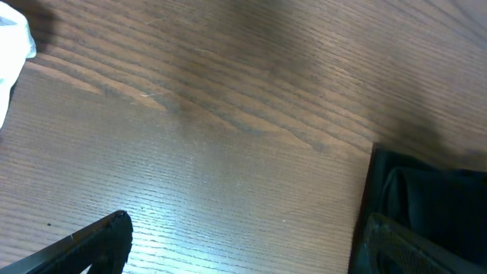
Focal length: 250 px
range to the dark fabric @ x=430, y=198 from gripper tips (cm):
25.1
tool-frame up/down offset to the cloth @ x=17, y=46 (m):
0.052 up
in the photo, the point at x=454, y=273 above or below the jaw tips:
below
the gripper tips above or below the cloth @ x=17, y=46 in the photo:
below
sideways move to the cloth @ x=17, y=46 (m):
0.175 to the left
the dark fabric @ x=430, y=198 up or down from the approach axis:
down
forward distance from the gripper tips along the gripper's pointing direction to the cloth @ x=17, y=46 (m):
0.129
